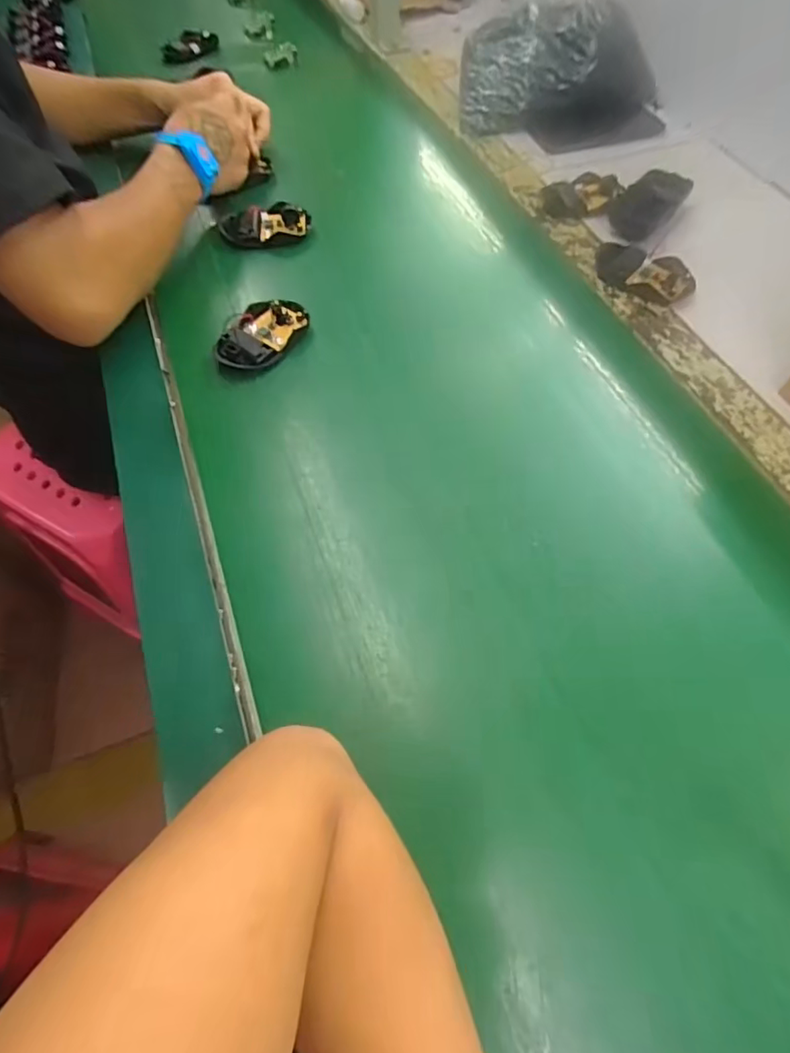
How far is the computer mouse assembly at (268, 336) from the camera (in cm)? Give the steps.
Edge pixels: (226, 369), (296, 302)
Real size ~ 8.8 cm
Size in the image = sqrt((296 - 226)**2 + (369 - 302)**2) = 97 px
Focal length ~ 540 px
Distance from the camera = focal length * real size / size in the image = 540 * 8.8 / 97 = 49.0 cm
